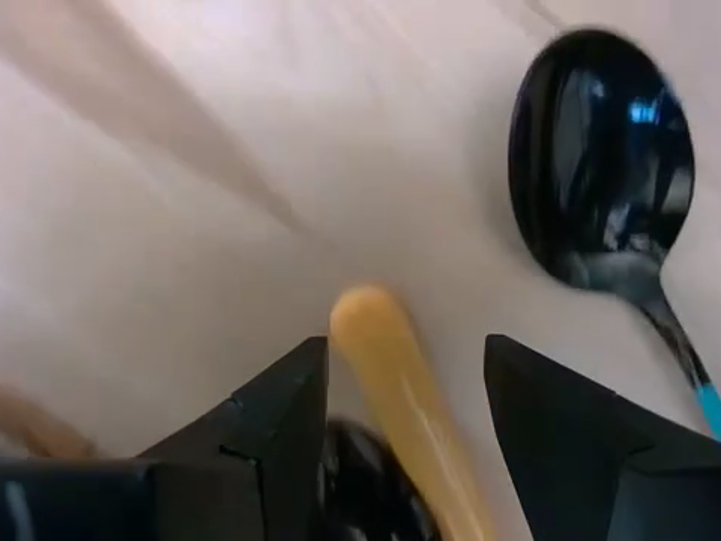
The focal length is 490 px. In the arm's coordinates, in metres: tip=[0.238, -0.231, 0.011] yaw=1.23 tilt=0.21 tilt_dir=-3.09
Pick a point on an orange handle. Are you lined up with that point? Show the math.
Orange handle: pixel (394, 397)
Going straight down, the gripper lands at: (411, 335)
Gap right in the picture ≈ -0.004 m
Gap up in the picture ≈ -0.017 m
Picture right, in the arm's axes = (cos(yaw), sin(yaw)) = (cos(1.23), sin(1.23)) = (0.334, 0.942)
Picture up, in the arm's axes = (-sin(yaw), cos(yaw)) = (-0.942, 0.334)
Move = gap right * picture right + gap up * picture up = -0.004 * (0.334, 0.942) + (-0.017) * (-0.942, 0.334) = (0.015, -0.009) m
New position = tip + move = (0.238, -0.231) + (0.015, -0.009) = (0.253, -0.240) m
Distance to move = sqrt(0.015^2 + (-0.009)^2) = 0.017 m
Lined up (within 0.02 m)? 0.017 < 0.02, so yes
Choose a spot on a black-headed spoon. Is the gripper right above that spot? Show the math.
Black-headed spoon: pixel (604, 167)
Going straight down, the gripper lands at: (411, 335)
Gap right in the picture ≈ 0.039 m
Gap up in the picture ≈ 0.042 m
Picture right, in the arm's axes = (cos(yaw), sin(yaw)) = (cos(1.23), sin(1.23)) = (0.334, 0.942)
Picture up, in the arm's axes = (-sin(yaw), cos(yaw)) = (-0.942, 0.334)
Move = gap right * picture right + gap up * picture up = 0.039 * (0.334, 0.942) + 0.042 * (-0.942, 0.334) = (-0.027, 0.051) m
New position = tip + move = (0.238, -0.231) + (-0.027, 0.051) = (0.211, -0.180) m
Distance to move = sqrt((-0.027)^2 + 0.051^2) = 0.058 m
Lined up (within 0.02 m)? 0.058 >= 0.02, so no
